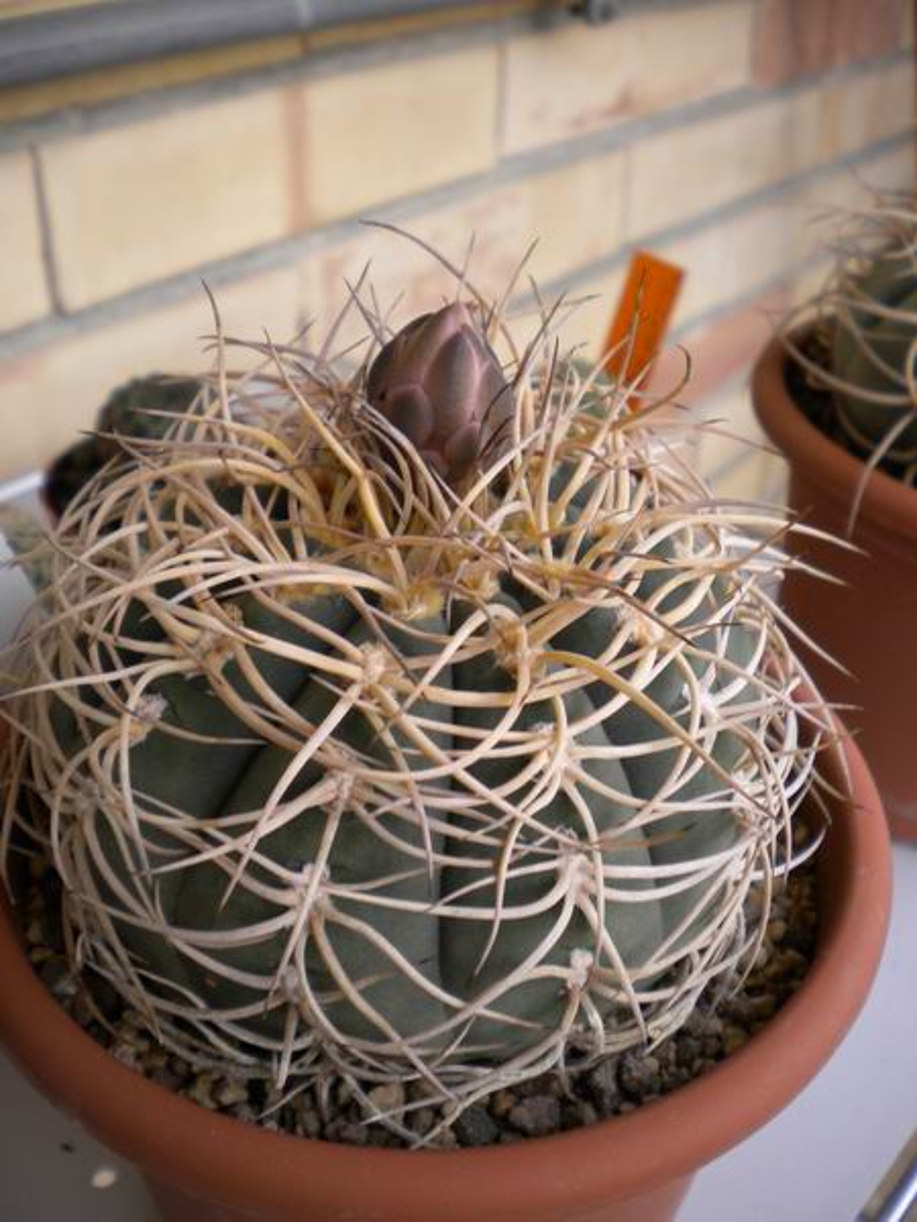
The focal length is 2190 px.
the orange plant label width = 0.5 inches
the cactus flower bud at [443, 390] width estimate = 0.9 inches
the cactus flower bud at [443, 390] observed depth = 15.8 inches
